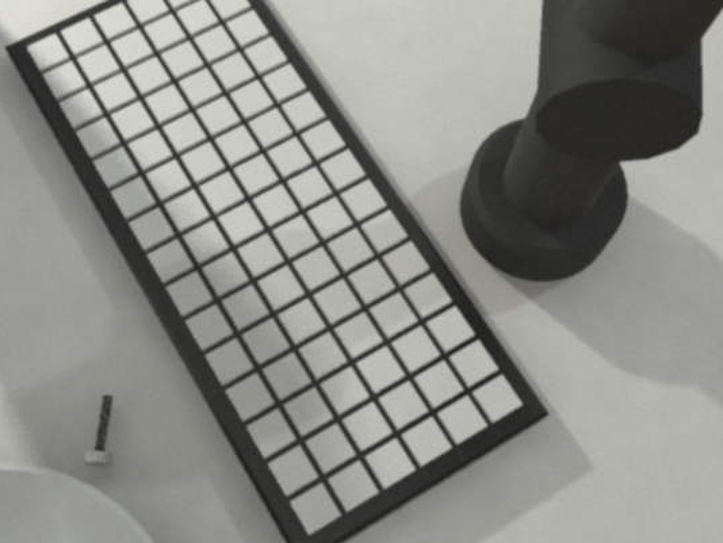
the bolt at pixel x=100, y=442 camera distance:
44.7 cm
more distant: the point at x=465, y=218 or the point at x=620, y=115:
The point at x=465, y=218
measured depth of the point at x=192, y=202:
48.2 cm
the point at x=169, y=123 compared to the point at x=577, y=168, nearer:
The point at x=577, y=168
distance camera to the keyboard at pixel x=274, y=252:
47.5 cm
the point at x=303, y=535 depth estimate:
43.2 cm
the bolt at pixel x=100, y=442 / the keyboard at pixel x=274, y=252 distance:
11.7 cm
the point at x=314, y=524 camera range:
43.1 cm
